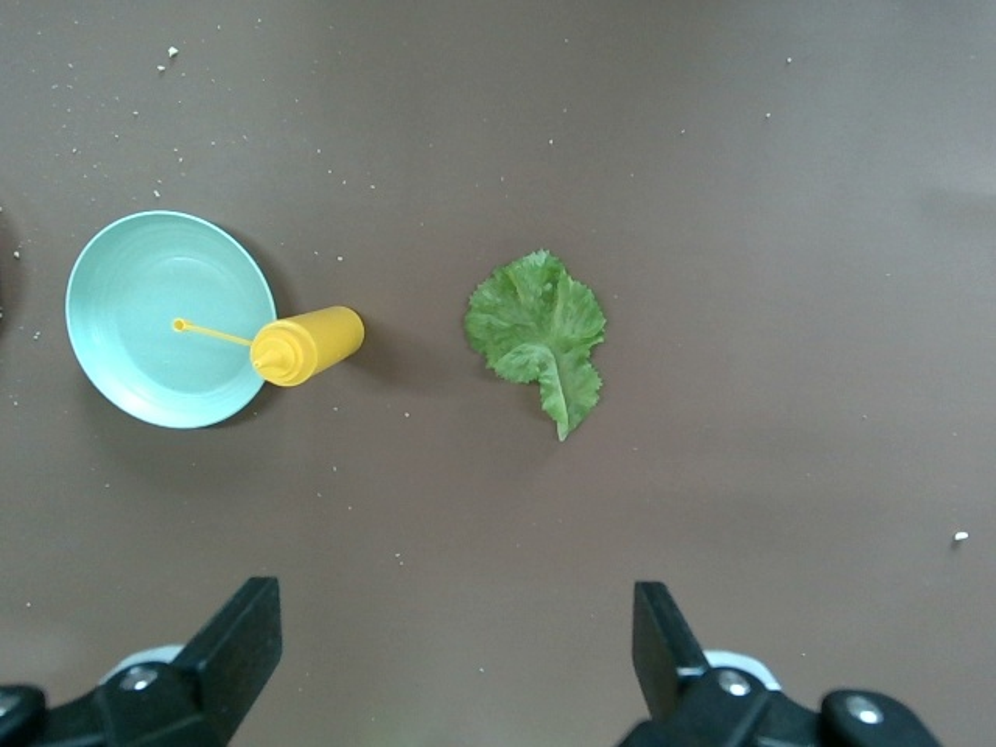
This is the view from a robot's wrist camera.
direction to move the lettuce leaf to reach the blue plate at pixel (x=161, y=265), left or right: left
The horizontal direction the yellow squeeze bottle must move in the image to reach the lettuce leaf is right.
